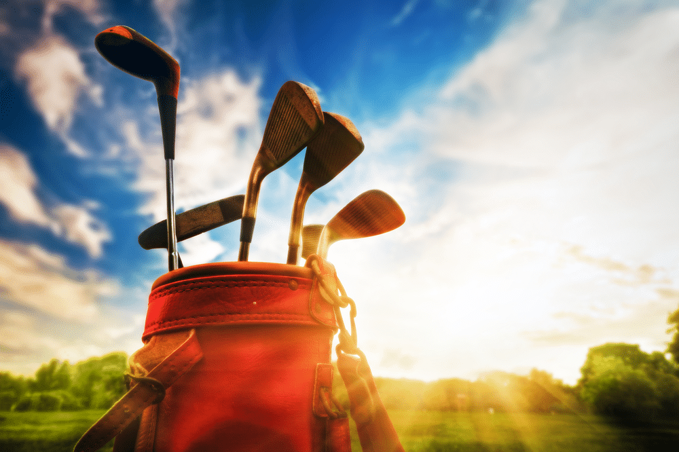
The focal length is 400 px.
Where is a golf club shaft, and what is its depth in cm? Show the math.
Location: (170, 217)
Endpoints: (168, 159), (173, 269)
Apparent size = √((173 − 168)² + (269 − 159)²) = 110 px
Real size ≈ 13.2 cm
Distance from the camera = focal length × real size ÷ apparent size = 400 × 13.2 ÷ 110 = 48.0 cm
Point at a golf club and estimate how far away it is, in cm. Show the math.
Location: (166, 88)
Endpoints: (129, 27), (178, 265)
Apparent size = √((178 − 129)² + (265 − 27)²) = 243 px
Real size ≈ 28.9 cm
Distance from the camera = focal length × real size ÷ apparent size = 400 × 28.9 ÷ 243 = 47.6 cm
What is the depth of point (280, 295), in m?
0.348
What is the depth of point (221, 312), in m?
0.337
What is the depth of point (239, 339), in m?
0.336
